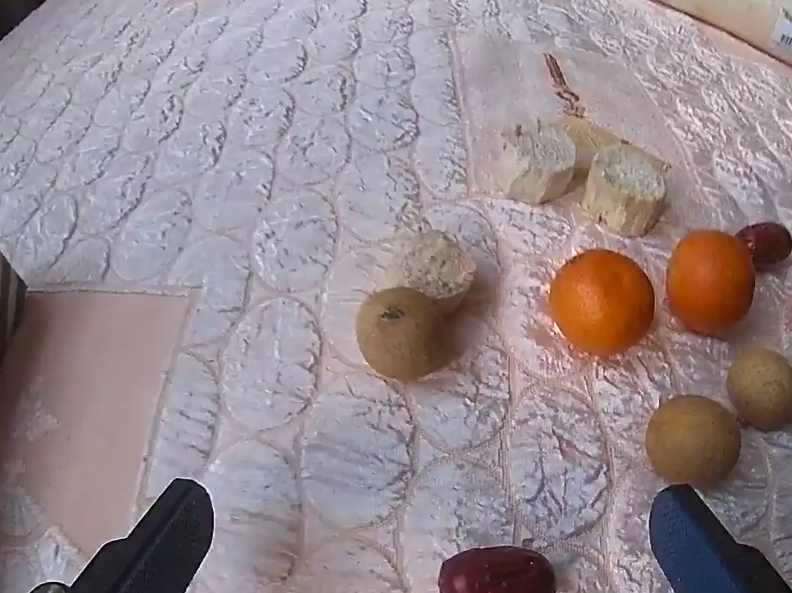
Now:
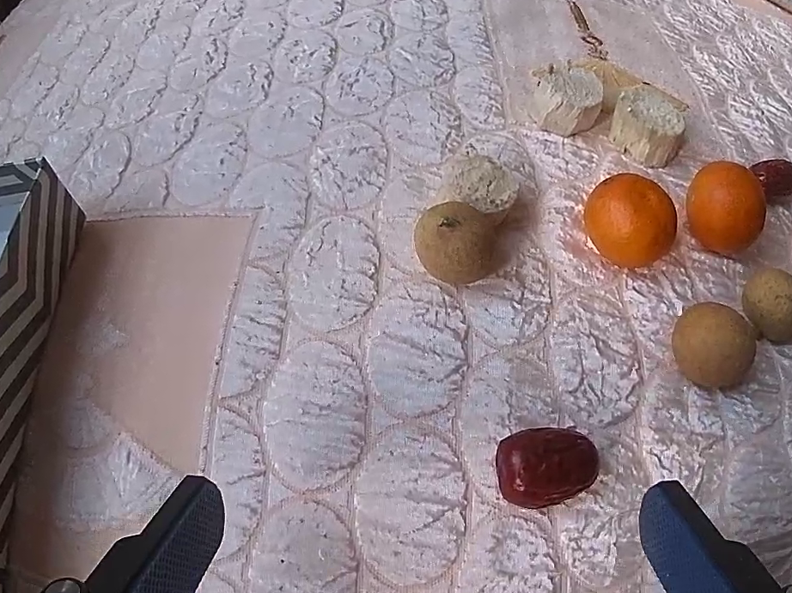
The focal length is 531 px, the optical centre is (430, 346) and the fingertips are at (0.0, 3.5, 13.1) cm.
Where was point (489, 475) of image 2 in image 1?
out of view
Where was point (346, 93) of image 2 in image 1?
[298, 158]
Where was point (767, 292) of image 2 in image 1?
[755, 377]
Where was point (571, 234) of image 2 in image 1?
[536, 318]
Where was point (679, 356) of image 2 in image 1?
[654, 457]
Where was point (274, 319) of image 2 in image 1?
[205, 414]
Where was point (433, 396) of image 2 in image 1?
[372, 506]
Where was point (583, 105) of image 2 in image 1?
[553, 170]
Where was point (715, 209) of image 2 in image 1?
[697, 286]
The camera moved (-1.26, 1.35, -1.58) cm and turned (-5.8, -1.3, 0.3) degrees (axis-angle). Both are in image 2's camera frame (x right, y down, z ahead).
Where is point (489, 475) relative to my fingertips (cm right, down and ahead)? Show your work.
Match in image 1: out of view, so can't triangulate
Depth ≈ 14.4 cm
Right of the camera = (x - centre x) × depth / focal length = (489 - 430) × 14.4 / 531 = 1.6 cm
Down from the camera = (y - centre y) × depth / focal length = (475 - 346) × 14.4 / 531 = 3.5 cm
From the fingertips = (right, down, depth) - fingertips = (1.6, 3.5, 14.4) - (0.0, 3.5, 13.1) = (1.6, 0.0, 1.3) cm
Between the fingers? maybe
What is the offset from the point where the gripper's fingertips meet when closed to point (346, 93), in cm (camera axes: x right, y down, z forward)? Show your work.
Match in image 1: (298, 158)
Lens distortion: large, but it mostly cancels out here
Without the rotation = (298, 158) rotated by (5.8, 1.3, -0.3) degrees = (304, 97)
Parallax in x = 304 - 346 = -42 px
Pixels from centre = 304 - 430 = -126 px
Depth = (focal length × move right - pixels from centre × move ahead) / parallax = (531 × (-1.26) - (-126) × (-1.58)) / (-42) = (-669.06 - 199.08) / (-42) = -868.14 / (-42) = 20.7 cm
Right of the camera ≈ -3.6 cm
Down from the camera ≈ -10.9 cm
From the fingertips = (right, down, depth) - fingertips = (-3.6, -10.9, 20.7) - (0.0, 3.5, 13.1) = (-3.6, -14.4, 7.6) cm
Between the fingers? no
